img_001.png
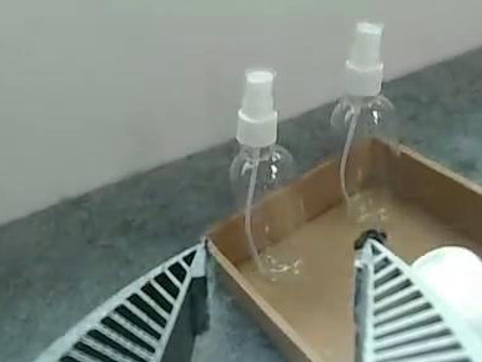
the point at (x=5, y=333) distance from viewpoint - 0.388 metres
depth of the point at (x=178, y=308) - 0.112 metres
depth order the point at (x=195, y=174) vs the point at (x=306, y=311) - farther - The point at (x=195, y=174)
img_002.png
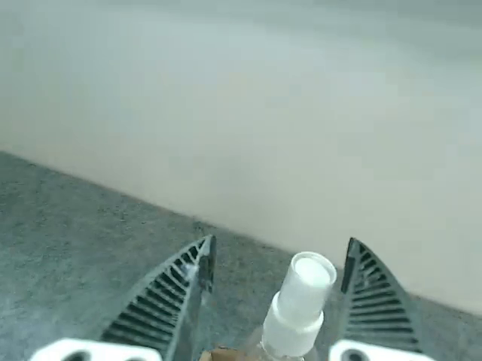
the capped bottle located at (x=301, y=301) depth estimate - 0.131 metres
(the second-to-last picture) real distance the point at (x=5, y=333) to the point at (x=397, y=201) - 0.290 metres
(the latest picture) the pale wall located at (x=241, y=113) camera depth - 0.300 metres
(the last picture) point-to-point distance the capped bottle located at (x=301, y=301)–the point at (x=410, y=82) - 0.183 metres
